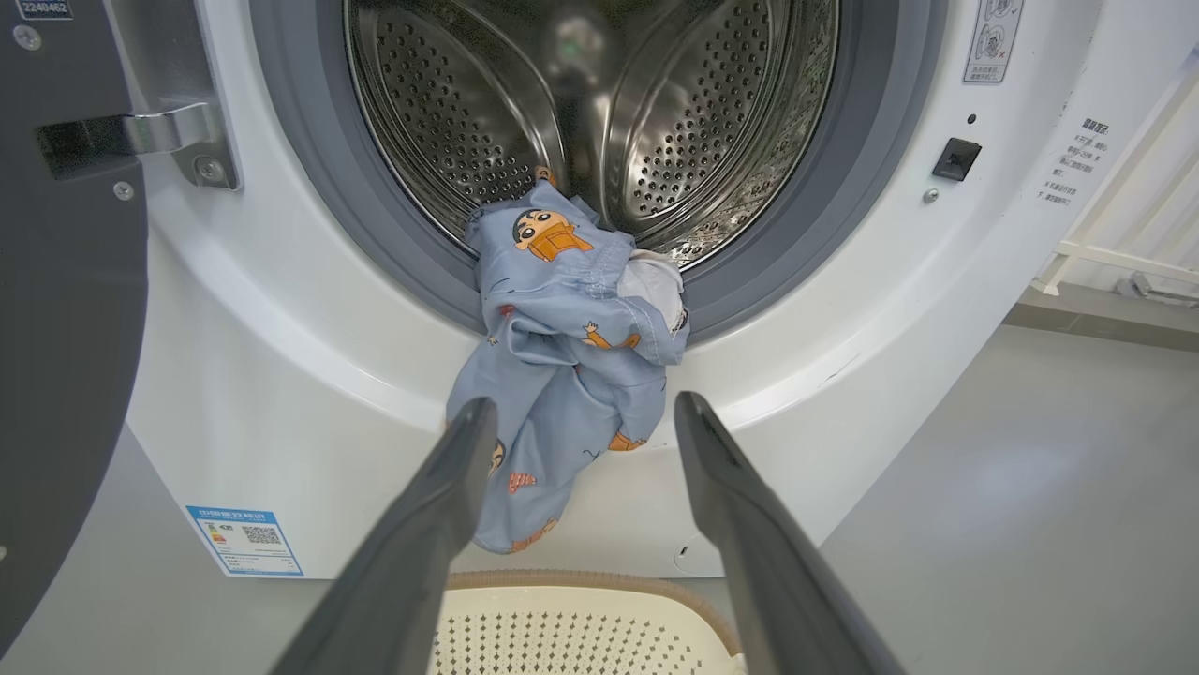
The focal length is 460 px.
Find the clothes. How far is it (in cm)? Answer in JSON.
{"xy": [562, 346], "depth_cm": 26.1}
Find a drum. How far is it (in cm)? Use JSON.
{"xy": [600, 103], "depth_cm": 53.7}
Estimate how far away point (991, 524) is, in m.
0.636
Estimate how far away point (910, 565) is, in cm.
56.0
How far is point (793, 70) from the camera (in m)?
0.522
